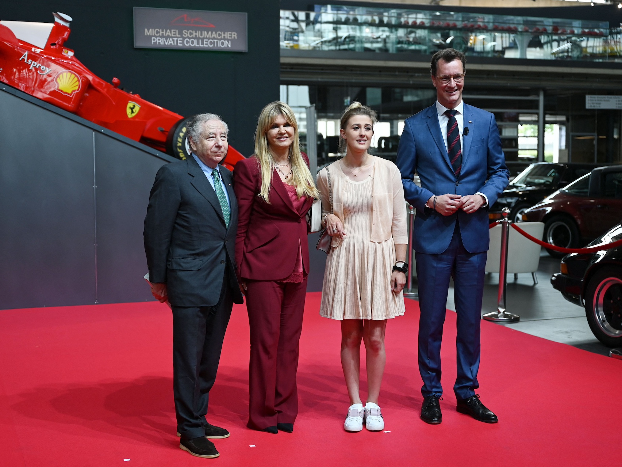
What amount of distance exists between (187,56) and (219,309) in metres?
6.11

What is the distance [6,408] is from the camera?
353 centimetres

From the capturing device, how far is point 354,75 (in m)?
19.7

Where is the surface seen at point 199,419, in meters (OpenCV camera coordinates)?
(-0.53, 0.88, 3.03)

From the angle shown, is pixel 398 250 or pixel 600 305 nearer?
pixel 398 250

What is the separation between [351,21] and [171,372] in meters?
16.1

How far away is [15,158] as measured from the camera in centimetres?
623

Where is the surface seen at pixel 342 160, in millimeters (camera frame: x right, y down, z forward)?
(167, -393, 3447)

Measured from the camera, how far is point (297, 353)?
3343 mm

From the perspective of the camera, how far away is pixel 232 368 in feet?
14.4

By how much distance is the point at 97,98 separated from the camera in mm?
7121

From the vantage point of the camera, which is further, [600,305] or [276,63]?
[276,63]

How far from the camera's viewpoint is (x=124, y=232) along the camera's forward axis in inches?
260

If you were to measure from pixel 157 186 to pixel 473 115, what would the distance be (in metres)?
1.74

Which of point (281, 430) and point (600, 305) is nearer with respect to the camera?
point (281, 430)

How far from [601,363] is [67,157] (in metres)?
5.11

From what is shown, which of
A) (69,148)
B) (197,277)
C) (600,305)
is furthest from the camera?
(69,148)

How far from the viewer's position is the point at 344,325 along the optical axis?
11.1 feet

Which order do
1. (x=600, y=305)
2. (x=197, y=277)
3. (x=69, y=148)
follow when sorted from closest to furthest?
(x=197, y=277)
(x=600, y=305)
(x=69, y=148)

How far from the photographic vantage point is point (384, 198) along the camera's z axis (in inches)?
130

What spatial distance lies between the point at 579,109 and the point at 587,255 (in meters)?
20.8

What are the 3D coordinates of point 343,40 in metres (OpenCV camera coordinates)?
(0.94, -5.60, 18.63)

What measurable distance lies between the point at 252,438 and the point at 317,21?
54.8 feet
